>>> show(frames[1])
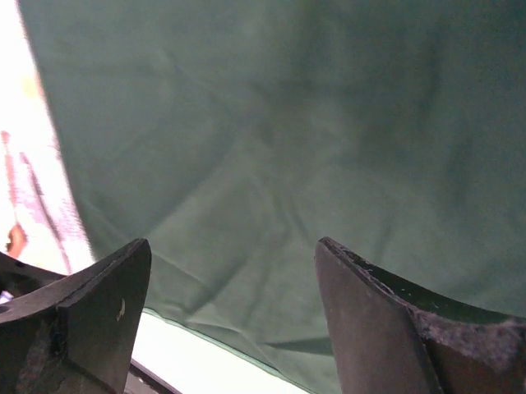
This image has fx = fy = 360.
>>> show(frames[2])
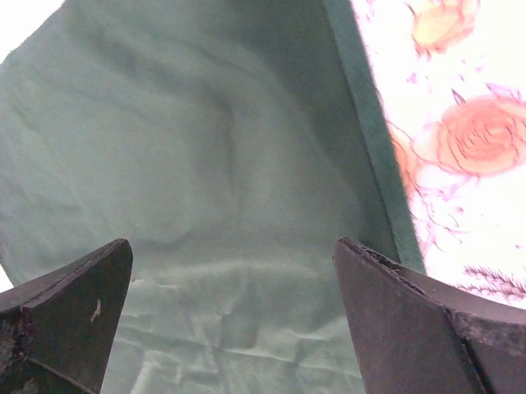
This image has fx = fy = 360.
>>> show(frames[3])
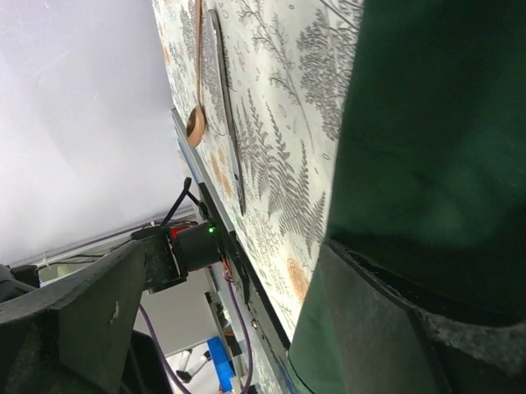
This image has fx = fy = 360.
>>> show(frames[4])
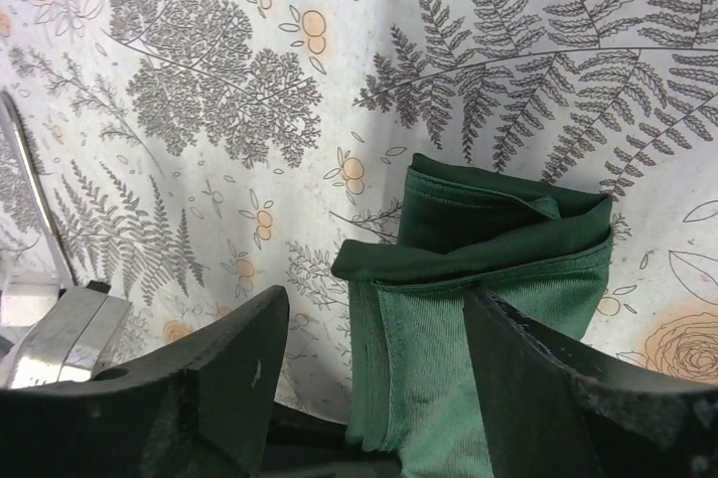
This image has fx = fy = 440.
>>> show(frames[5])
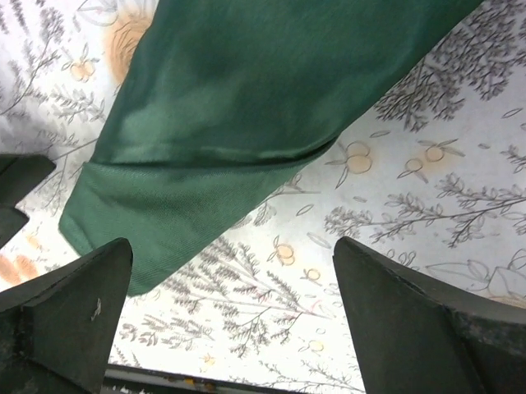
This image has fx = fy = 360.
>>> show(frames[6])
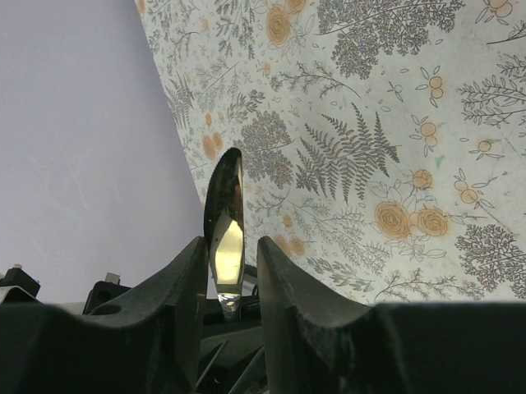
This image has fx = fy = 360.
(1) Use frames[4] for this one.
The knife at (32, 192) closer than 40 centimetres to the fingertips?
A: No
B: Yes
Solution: B
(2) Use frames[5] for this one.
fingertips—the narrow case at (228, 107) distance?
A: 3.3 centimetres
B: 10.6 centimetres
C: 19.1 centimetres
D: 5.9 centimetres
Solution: D
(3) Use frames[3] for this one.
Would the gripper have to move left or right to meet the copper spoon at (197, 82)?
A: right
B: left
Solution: B
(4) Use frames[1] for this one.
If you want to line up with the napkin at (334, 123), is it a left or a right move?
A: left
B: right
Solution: B
